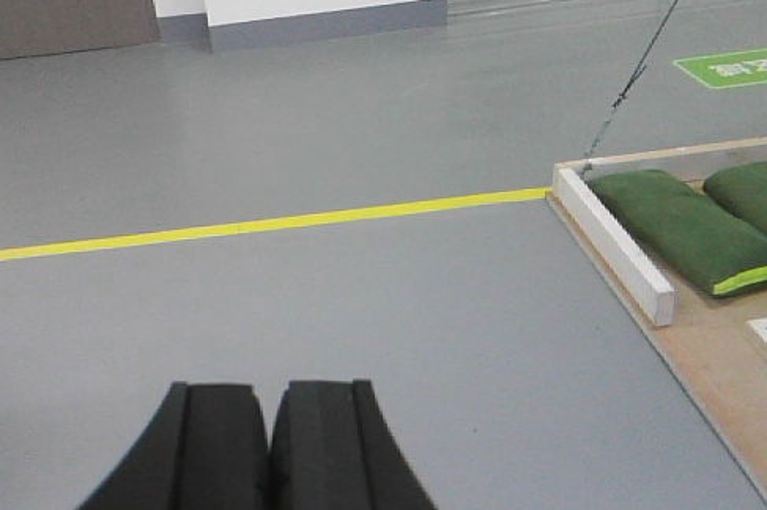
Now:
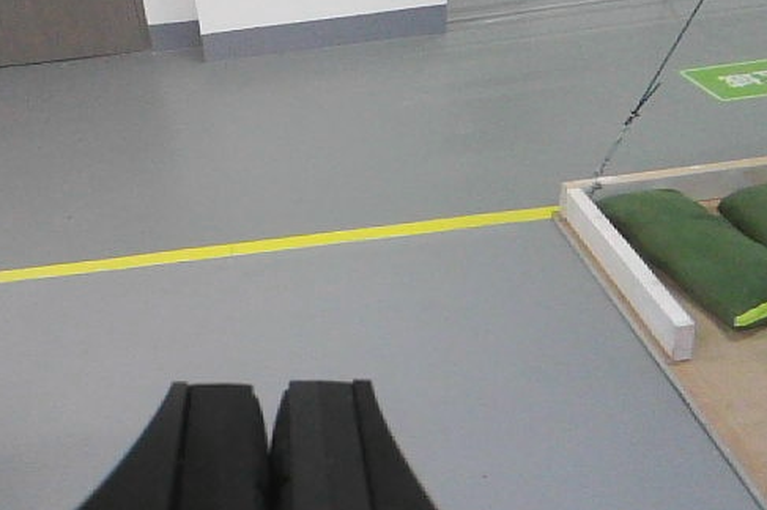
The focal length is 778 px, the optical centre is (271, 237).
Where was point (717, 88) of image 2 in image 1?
[707, 77]
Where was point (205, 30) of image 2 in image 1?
[213, 22]
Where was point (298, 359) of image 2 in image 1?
[301, 329]
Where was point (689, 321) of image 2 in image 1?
[670, 290]
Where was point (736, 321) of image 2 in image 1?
[714, 290]
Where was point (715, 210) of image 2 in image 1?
[700, 188]
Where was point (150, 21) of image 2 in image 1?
[159, 14]
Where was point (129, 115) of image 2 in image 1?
[139, 104]
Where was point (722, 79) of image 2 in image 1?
[712, 68]
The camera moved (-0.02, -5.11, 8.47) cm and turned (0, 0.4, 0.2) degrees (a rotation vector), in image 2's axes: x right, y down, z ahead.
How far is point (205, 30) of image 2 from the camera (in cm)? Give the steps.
In image 1: (213, 22)
Lens distortion: small
With the camera's turn undone = (213, 22) rotated by (0, -0.4, -0.2) degrees = (207, 22)
Disparity in y = 22 - 30 = -8 px, too small to triangulate
Depth ≈ 298.6 cm
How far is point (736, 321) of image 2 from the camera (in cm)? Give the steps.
In image 1: (714, 290)
Lens distortion: small
With the camera's turn undone = (714, 290) rotated by (0, -0.4, -0.2) degrees = (707, 288)
Disparity in y = 288 - 321 = -33 px
Pixels from centre = 288 - 237 = 51 px
Depth = (focal length * move down - pixels from centre * move ahead) / disparity = (778 * (-5.11) - 51 * 8.47) / (-33) = (-3975.58 - 431.97) / (-33) = -4407.55 / (-33) = 133.6 cm
